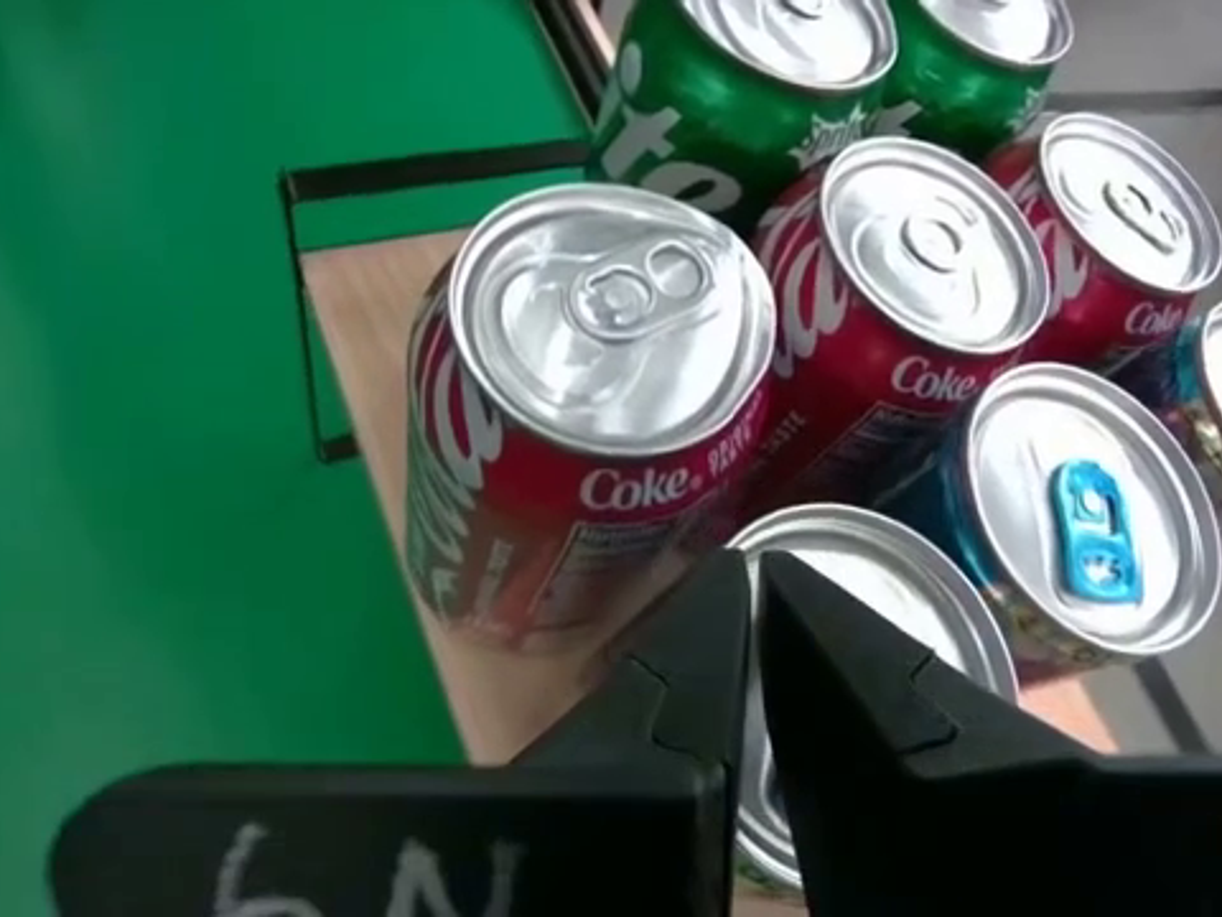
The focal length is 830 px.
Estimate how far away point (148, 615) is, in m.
0.330
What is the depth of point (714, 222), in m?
0.147
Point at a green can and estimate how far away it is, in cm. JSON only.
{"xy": [739, 98], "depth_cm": 17.9}
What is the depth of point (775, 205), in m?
0.180
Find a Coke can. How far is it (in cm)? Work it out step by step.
Position in the image: (892, 245)
Edges: (896, 453), (905, 138)
Span in the image = √((905 - 896)² + (453 - 138)²) = 315 px
Real span ≈ 6.9 cm
Distance = focal length × real span / span in the image = 830 × 6.9 / 315 = 18.2 cm
